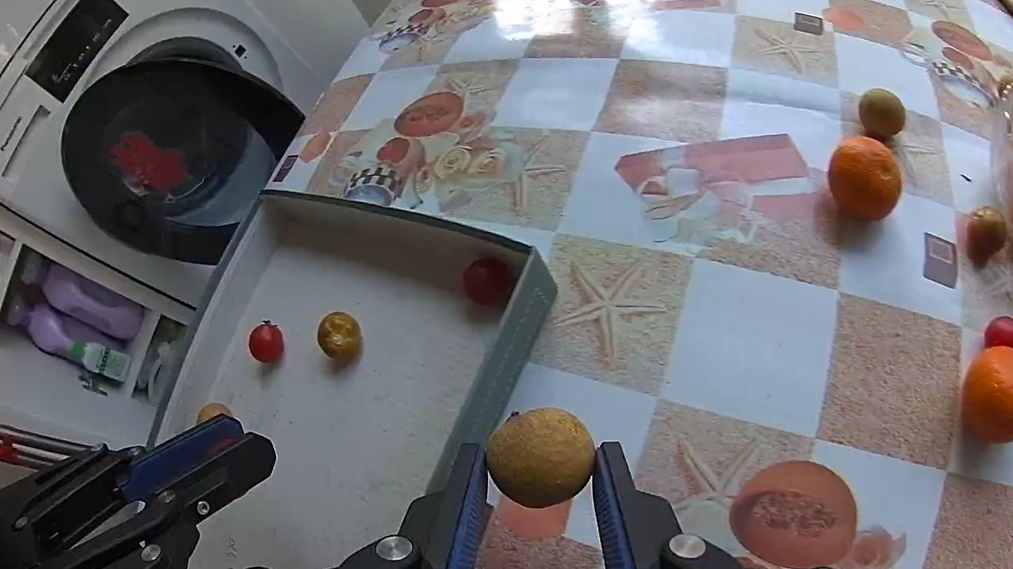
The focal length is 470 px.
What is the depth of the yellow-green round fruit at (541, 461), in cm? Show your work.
Real size ≈ 2.5 cm
Edge pixels: (528, 411), (554, 505)
Size in pixels = √((554 − 528)² + (505 − 411)²) = 98 px
Depth = focal length × real size ÷ size in pixels = 470 × 2.5 ÷ 98 = 12.0 cm
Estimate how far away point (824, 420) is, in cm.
15.8
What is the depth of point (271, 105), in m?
0.471
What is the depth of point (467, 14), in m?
0.314
